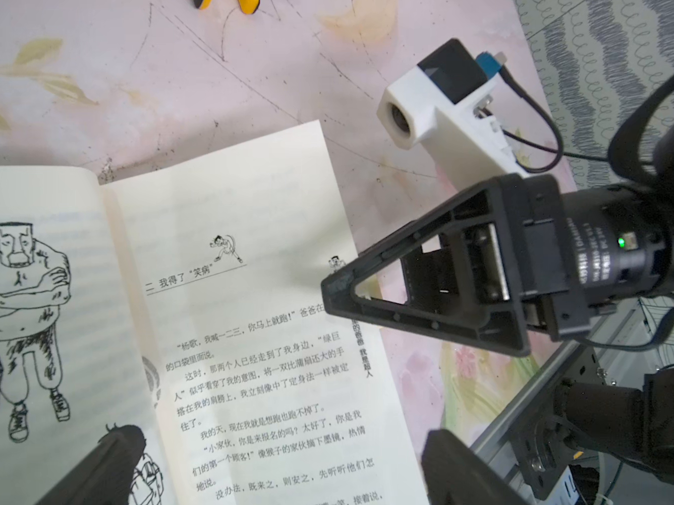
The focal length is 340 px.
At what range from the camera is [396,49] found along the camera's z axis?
1.163 feet

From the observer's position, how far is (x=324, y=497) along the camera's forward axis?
6.71 inches

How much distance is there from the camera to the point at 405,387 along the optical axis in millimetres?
288

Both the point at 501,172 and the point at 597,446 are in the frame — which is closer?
the point at 501,172

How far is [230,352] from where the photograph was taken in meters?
0.175

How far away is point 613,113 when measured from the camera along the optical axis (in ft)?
1.803

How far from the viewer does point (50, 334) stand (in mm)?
130

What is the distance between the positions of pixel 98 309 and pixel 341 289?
11.7 cm

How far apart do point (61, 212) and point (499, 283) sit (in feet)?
0.663

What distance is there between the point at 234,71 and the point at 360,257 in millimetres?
170

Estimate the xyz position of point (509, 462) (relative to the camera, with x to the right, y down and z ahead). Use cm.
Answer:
(16.0, 18.7, 35.0)

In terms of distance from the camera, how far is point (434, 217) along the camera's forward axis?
0.160m

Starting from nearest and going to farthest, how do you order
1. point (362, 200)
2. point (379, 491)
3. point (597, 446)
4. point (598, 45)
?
point (379, 491), point (362, 200), point (597, 446), point (598, 45)

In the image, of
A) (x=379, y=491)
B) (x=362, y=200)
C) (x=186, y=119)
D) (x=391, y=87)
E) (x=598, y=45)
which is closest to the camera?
(x=379, y=491)

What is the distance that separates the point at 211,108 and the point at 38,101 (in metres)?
0.099

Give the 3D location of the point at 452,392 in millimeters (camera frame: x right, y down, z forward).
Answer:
(100, 117, 321)

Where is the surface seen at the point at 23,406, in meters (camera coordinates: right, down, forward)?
(-0.131, 0.061, 0.121)

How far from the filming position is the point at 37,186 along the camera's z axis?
0.143 metres

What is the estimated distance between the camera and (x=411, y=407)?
288 mm

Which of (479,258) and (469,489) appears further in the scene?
(479,258)

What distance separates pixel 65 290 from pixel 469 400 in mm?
331

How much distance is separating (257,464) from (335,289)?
0.100 metres

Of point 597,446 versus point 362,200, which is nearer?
point 362,200
